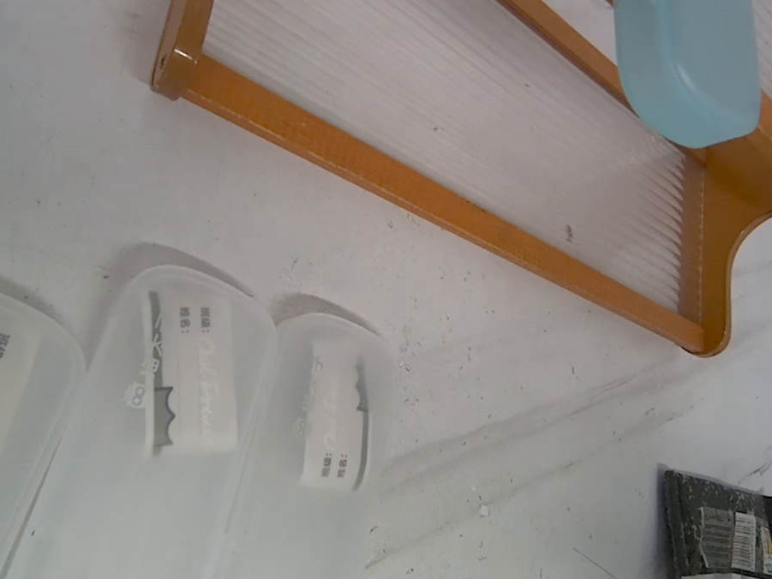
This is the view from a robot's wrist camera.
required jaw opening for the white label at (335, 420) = 0.032m
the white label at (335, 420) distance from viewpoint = 0.296m
